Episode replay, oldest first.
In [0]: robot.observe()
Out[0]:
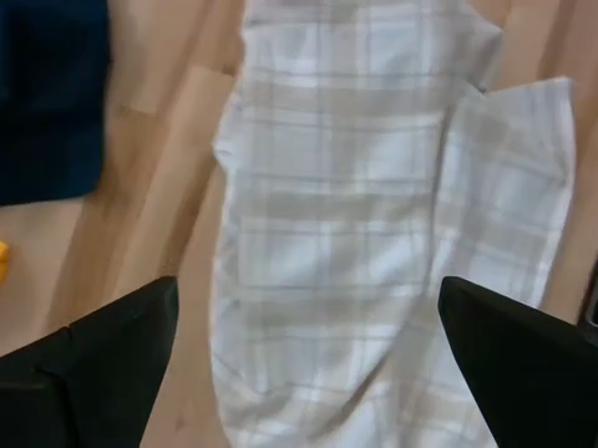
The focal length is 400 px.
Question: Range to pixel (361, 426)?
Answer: About 0.291 m

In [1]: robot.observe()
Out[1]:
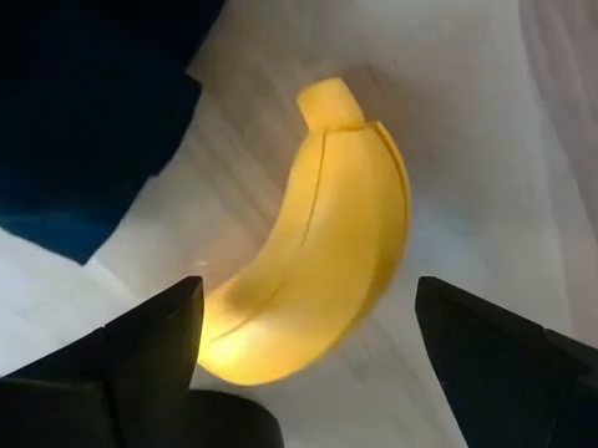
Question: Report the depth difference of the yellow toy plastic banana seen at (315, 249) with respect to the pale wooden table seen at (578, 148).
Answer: About -0.028 m

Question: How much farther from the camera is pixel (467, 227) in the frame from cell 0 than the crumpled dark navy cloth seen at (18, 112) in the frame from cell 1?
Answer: 0.256 m

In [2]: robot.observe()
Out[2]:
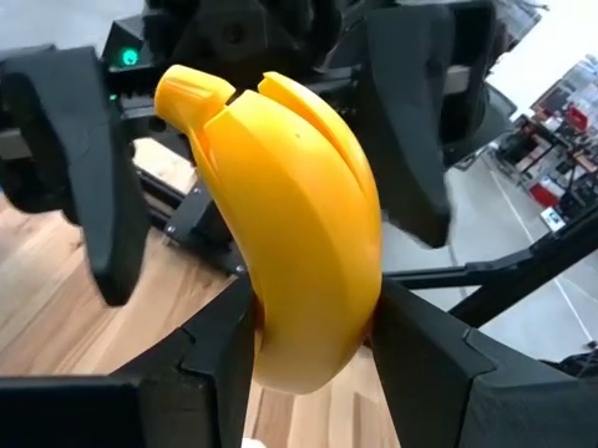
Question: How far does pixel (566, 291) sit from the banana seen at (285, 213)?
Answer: About 5.113 m

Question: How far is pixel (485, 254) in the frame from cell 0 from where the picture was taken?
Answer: About 0.322 m

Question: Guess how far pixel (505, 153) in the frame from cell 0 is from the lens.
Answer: About 0.321 m

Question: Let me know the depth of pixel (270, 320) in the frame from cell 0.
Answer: About 0.284 m

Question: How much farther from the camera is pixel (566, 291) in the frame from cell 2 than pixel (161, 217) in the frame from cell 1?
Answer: 4.179 m

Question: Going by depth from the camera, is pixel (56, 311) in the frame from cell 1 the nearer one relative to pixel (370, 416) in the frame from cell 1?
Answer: Yes

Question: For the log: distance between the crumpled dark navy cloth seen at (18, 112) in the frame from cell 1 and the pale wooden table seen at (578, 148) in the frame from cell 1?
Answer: About 0.139 m

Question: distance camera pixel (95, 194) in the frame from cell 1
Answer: About 0.081 m

